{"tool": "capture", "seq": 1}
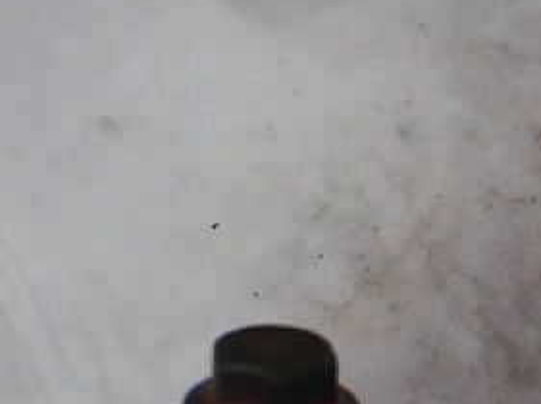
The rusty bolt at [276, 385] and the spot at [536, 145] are 245 mm apart.
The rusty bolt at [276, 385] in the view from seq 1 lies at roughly 99 mm from the camera.
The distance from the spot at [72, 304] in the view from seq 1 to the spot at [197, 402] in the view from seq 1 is 198 mm.
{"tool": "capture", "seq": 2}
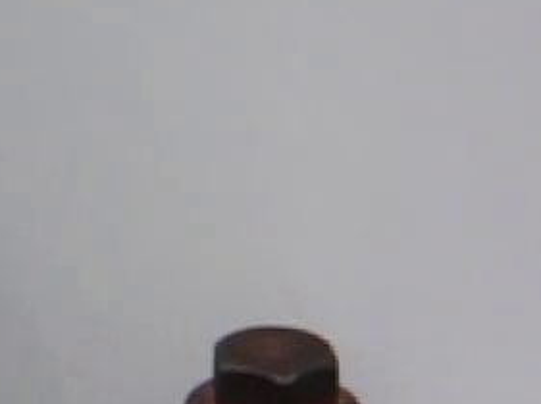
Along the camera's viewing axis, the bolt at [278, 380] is 97 mm out.
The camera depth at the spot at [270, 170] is 732 mm.
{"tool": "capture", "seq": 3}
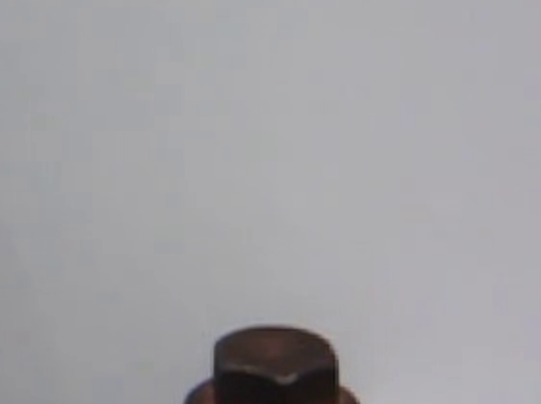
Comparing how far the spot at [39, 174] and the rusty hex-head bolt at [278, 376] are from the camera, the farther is the spot at [39, 174].
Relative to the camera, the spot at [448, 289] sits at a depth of 667 mm.
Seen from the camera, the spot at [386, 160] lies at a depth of 675 mm.
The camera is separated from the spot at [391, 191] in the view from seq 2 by 681 mm.
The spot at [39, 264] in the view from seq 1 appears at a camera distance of 305 mm.
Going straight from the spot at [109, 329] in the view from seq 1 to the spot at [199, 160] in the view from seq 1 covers 65 mm.
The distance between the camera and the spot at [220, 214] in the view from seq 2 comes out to 764 mm.
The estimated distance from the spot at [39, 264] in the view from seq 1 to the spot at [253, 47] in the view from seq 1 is 108 mm.
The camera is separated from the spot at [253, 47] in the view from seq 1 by 341 mm.
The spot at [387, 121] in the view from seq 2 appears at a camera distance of 674 mm.
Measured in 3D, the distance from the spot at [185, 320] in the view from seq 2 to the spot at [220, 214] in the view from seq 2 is 104 mm.
